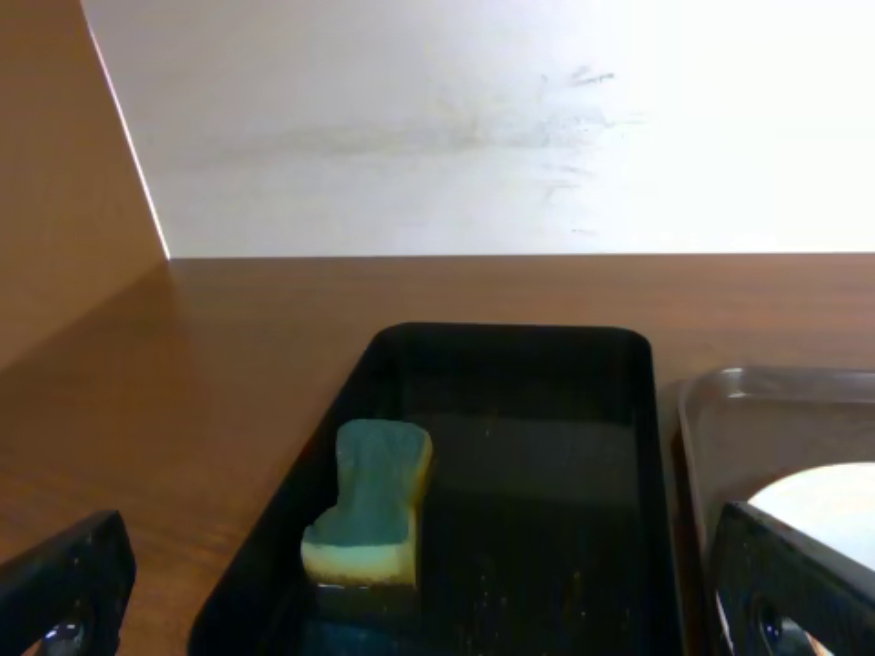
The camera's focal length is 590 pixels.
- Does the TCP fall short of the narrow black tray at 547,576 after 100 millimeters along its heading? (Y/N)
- Y.
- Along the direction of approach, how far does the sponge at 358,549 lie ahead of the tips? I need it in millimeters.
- 131 millimeters.
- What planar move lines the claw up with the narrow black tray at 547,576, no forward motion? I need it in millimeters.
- 59 millimeters to the right; 159 millimeters down.
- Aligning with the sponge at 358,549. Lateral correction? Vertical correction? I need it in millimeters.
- 31 millimeters to the left; 141 millimeters down.
